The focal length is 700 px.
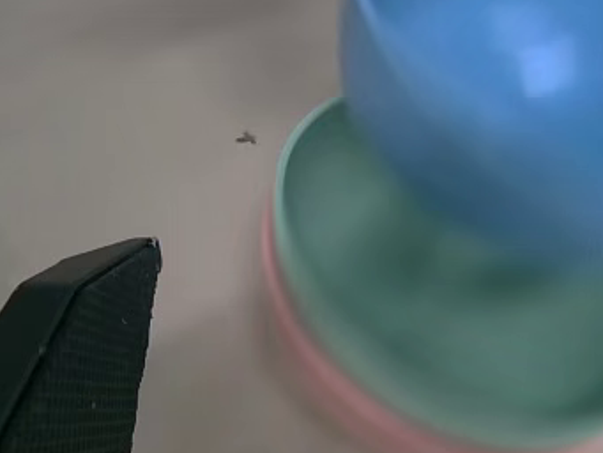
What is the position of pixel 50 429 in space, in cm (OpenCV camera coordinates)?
(-2.4, 1.9, 6.7)

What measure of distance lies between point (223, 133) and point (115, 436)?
21.4 cm

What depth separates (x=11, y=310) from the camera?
0.076 m

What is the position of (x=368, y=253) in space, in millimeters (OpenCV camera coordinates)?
(24, 9, 246)

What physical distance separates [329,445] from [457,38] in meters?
0.139

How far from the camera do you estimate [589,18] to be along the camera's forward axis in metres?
0.243

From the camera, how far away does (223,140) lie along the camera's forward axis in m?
0.288

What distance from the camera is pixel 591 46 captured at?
244 millimetres

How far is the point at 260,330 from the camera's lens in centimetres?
23.7

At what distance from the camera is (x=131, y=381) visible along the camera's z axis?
0.092 meters

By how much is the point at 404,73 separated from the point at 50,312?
112 mm

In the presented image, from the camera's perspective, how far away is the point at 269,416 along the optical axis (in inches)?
8.73

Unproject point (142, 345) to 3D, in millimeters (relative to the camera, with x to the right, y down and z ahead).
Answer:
(-21, 16, 96)

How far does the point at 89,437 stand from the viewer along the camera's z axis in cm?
7.7

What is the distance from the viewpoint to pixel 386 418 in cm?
22.2
